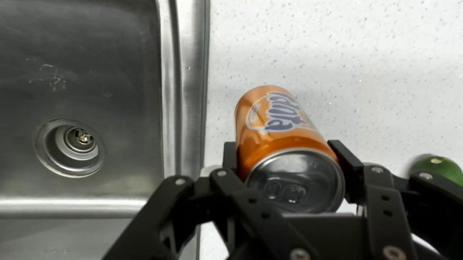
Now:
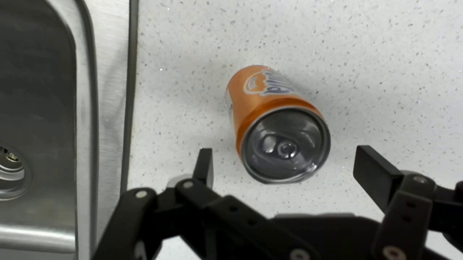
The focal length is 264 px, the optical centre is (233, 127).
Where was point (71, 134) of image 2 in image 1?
[136, 107]
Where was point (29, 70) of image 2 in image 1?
[96, 52]
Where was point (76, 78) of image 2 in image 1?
[158, 36]
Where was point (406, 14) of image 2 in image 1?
out of view
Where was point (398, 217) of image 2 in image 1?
on the gripper
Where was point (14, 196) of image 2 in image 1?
[92, 172]
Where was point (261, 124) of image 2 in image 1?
moved
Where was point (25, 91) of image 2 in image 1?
[95, 72]
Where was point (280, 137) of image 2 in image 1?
moved
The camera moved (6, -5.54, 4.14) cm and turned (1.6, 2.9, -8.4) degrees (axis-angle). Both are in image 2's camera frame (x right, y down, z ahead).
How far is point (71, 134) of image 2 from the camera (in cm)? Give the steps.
In image 1: (136, 107)
Lens distortion: small
Without the rotation = (136, 107) rotated by (-1.6, -2.9, 8.4) degrees = (124, 99)
Disparity in x = 124 - 71 = 53 px
Pixels from centre = 124 - 233 = -109 px
Depth = (focal length × move right - pixels from centre × move ahead) / disparity = (264 × 6 - (-109) × 4.14) / 53 = (1584 - (-451.26)) / 53 = 2035.26 / 53 = 38.4 cm
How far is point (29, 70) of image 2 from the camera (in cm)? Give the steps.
In image 1: (96, 52)
Lens distortion: small
Without the rotation = (96, 52) rotated by (-1.6, -2.9, 8.4) degrees = (92, 38)
Disparity in x = 92 - 29 = 63 px
Pixels from centre = 92 - 233 = -141 px
Depth = (focal length × move right - pixels from centre × move ahead) / disparity = (264 × 6 - (-141) × 4.14) / 63 = (1584 - (-583.74)) / 63 = 2167.74 / 63 = 34.4 cm
